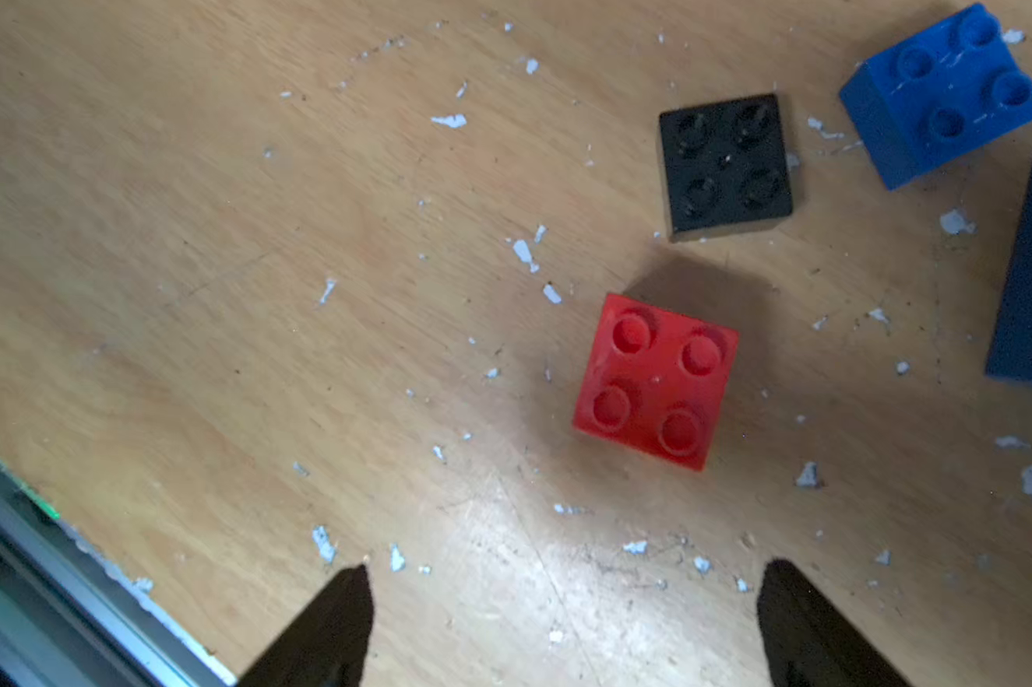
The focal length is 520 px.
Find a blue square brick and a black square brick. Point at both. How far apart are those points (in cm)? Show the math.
Blue square brick: at (939, 96), depth ≈ 13.4 cm
Black square brick: at (724, 165), depth ≈ 13.8 cm
Gap across the image ≈ 5.6 cm
Depth gap = 13.8 - 13.4 = 0.4 cm
Total distance = √(gap across the image² + depth gap²) = √(5.6² + 0.4²) = 5.6 cm
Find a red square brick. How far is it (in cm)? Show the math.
Pixel: (654, 380)
Opposite edges: (589, 362), (721, 402)
Size in the image = √((721 - 589)² + (402 - 362)²) = 138 px
Actual size ≈ 3.1 cm
Depth = focal length × actual size / size in the image = 520 × 3.1 / 138 = 11.7 cm
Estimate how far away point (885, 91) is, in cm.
13.6
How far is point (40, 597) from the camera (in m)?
0.20
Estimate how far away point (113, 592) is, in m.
0.20
